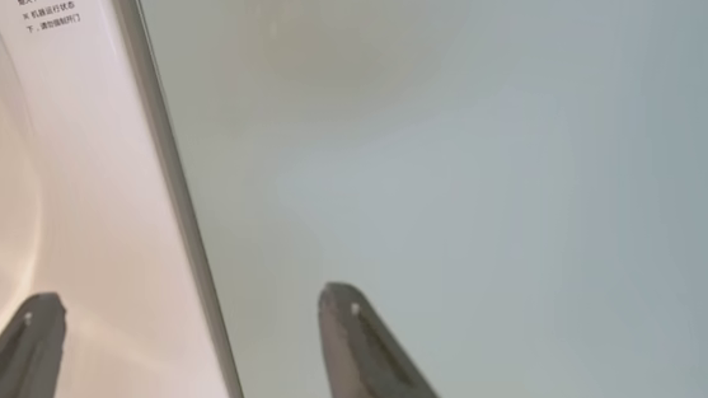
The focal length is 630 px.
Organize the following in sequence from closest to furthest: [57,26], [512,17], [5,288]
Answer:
[57,26] → [512,17] → [5,288]

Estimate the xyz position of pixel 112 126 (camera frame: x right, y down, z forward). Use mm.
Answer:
(-128, -39, 318)

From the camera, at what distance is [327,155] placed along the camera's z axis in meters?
0.348

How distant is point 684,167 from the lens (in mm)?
389

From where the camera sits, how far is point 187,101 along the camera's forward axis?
0.318 metres

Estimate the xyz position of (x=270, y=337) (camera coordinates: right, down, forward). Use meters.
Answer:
(-0.056, 0.095, 0.417)

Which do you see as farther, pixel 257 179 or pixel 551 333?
pixel 551 333

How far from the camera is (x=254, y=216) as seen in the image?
0.364 m

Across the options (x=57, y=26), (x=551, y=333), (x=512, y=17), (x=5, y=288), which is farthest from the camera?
(x=551, y=333)

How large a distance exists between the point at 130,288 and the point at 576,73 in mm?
278

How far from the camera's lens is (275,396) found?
17.70 inches

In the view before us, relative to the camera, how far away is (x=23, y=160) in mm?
338

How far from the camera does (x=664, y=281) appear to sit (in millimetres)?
435

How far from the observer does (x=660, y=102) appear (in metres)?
0.363

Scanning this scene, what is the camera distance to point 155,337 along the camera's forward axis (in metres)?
0.406

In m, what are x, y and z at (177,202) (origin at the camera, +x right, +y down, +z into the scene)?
(-0.102, 0.003, 0.353)

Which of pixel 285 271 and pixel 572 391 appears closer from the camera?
pixel 285 271

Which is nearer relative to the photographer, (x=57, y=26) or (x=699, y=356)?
(x=57, y=26)

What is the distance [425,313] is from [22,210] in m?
0.267

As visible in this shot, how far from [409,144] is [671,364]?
267 millimetres

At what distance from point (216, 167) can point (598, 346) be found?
28.9 cm

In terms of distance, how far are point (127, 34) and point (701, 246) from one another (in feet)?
1.160

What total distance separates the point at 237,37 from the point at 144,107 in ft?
0.203
